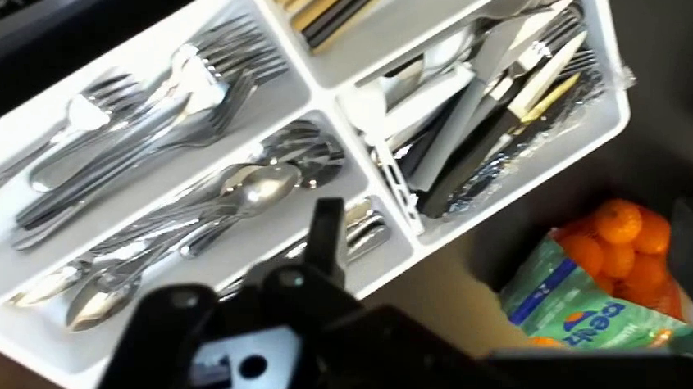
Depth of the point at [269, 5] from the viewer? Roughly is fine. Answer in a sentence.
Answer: It's roughly 15 inches from the lens.
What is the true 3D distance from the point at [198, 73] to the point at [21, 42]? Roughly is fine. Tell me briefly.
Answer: About 4 inches apart.
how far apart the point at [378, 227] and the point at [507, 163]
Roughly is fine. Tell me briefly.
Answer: Roughly 5 inches.
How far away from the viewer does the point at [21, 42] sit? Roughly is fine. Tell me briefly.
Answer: 15 inches, roughly.
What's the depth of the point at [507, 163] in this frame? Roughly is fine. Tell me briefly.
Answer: 20 inches from the camera.
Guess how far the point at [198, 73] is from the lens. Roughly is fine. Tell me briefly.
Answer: Estimated at 16 inches.
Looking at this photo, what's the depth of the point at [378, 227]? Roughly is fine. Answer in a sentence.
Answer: It's 21 inches away.
